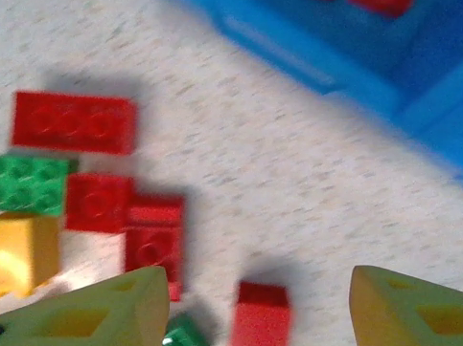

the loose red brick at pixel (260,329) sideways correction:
right: 0.2 cm
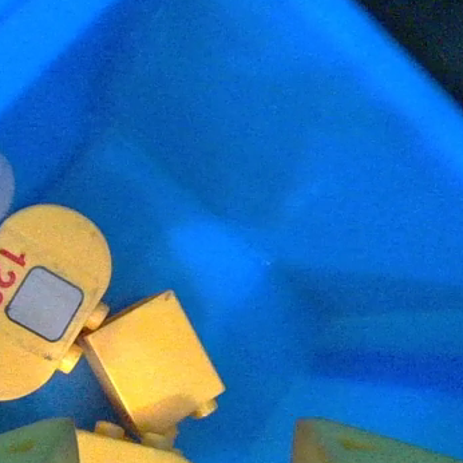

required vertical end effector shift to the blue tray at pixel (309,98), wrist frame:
up: 4.9 cm
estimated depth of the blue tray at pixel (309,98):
12.9 cm
